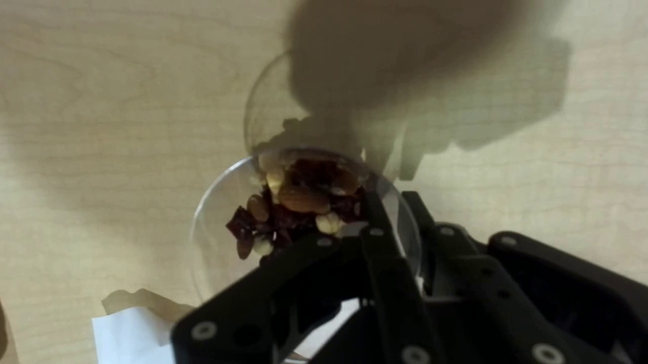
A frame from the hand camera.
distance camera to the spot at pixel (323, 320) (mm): 120
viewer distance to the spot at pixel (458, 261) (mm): 104
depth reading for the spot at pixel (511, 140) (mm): 194
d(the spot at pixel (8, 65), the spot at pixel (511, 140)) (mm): 276
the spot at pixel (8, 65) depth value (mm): 205
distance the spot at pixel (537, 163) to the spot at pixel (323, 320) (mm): 146
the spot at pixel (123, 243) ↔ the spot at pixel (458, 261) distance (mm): 199
